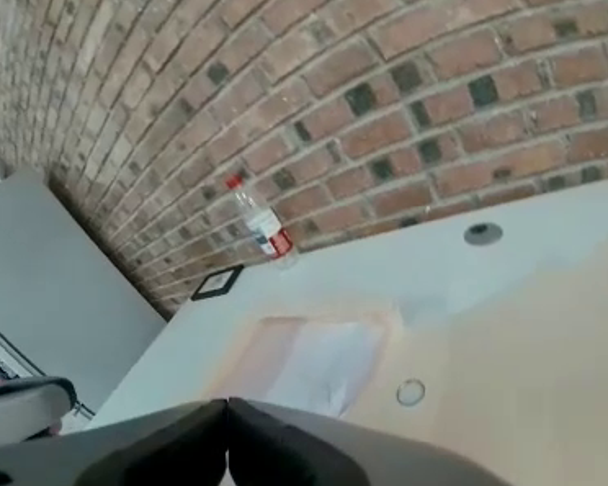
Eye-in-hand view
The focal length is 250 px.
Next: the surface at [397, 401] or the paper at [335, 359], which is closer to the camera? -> The surface at [397, 401] is closer to the camera.
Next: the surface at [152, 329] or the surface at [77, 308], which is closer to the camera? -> The surface at [77, 308] is closer to the camera.
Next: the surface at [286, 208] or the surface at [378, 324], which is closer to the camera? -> The surface at [378, 324] is closer to the camera.
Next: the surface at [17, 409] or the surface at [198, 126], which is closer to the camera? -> The surface at [17, 409] is closer to the camera.
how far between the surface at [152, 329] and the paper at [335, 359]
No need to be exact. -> They're about 0.88 meters apart.
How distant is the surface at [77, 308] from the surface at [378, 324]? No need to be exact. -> roughly 0.94 meters
